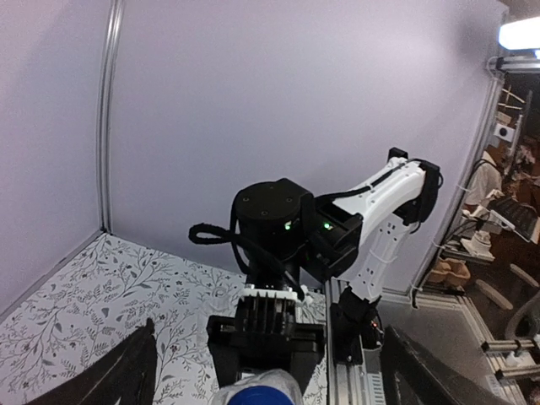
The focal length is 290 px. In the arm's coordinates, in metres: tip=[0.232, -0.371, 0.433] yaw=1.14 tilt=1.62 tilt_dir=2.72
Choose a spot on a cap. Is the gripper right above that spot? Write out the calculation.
Cap: pixel (257, 395)
Spot straight below the gripper: (253, 385)
Offset right in the picture ≈ 0.002 m
Offset up in the picture ≈ -0.005 m
Picture right, in the arm's axes = (cos(yaw), sin(yaw)) = (cos(1.14), sin(1.14)) = (0.418, 0.909)
Picture up, in the arm's axes = (-sin(yaw), cos(yaw)) = (-0.909, 0.418)
Move = offset right · picture right + offset up · picture up = 0.002 · (0.418, 0.909) + (-0.005) · (-0.909, 0.418) = (0.005, 0.000) m
Goal = tip + move = (0.232, -0.371) + (0.005, 0.000) = (0.237, -0.371) m
Distance to move = √(0.005² + 0.000²) = 0.005 m
Lined up (within 0.02 m)? 0.005 < 0.02, so yes
